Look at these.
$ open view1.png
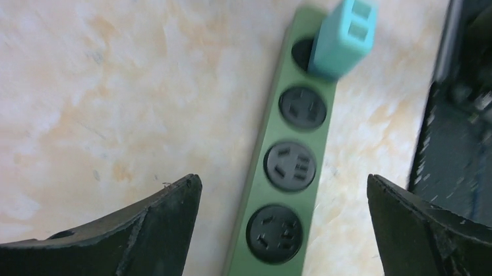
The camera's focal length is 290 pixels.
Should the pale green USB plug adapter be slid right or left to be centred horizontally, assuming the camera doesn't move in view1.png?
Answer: Left.
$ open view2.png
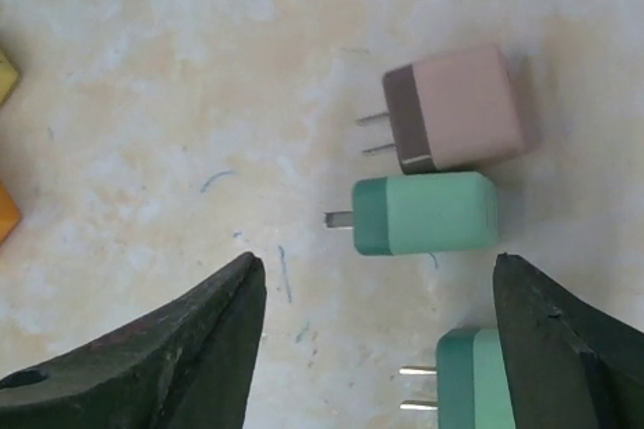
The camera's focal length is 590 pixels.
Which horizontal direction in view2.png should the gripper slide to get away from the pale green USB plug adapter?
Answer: Left.
